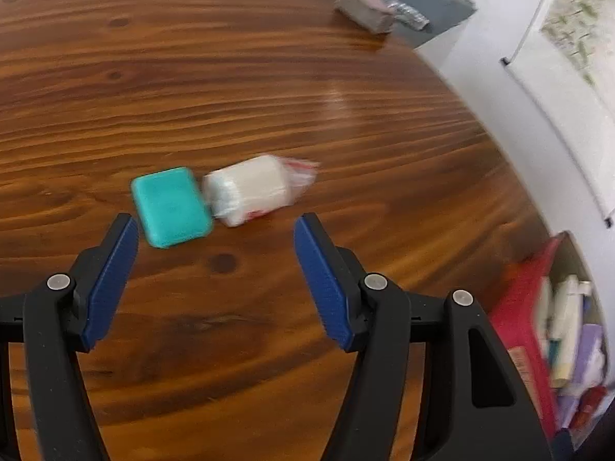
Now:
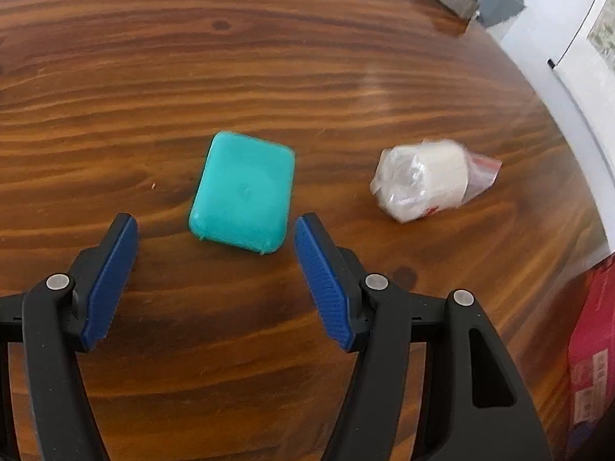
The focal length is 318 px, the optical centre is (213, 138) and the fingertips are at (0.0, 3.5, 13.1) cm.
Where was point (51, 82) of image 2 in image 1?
out of view
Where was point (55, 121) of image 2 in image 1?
out of view
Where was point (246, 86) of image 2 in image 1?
[122, 124]
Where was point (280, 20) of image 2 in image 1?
[164, 65]
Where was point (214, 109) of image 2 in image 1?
[98, 142]
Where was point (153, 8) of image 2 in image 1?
[68, 64]
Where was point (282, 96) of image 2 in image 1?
[150, 128]
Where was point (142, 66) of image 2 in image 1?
[52, 114]
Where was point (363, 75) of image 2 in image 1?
[230, 104]
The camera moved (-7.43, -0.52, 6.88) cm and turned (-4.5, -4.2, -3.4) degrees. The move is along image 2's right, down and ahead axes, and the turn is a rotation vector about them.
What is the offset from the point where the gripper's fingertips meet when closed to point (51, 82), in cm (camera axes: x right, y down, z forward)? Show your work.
Same point in image 1: out of view, so can't triangulate
Depth ≈ 17.3 cm
Right of the camera ≈ -9.8 cm
Down from the camera ≈ -3.4 cm
Offset = (right, down, depth) − fingertips = (-9.8, -3.4, 17.3) − (0.0, 3.5, 13.1) = (-9.8, -6.9, 4.2) cm
If I closed now, would that point be between the fingertips? no
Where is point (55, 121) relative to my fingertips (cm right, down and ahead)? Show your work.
Same point in image 1: out of view, so can't triangulate
Depth ≈ 15.6 cm
Right of the camera ≈ -8.5 cm
Down from the camera ≈ -0.9 cm
Offset = (right, down, depth) − fingertips = (-8.5, -0.9, 15.6) − (0.0, 3.5, 13.1) = (-8.5, -4.4, 2.5) cm
If I closed now, would that point be between the fingertips? no
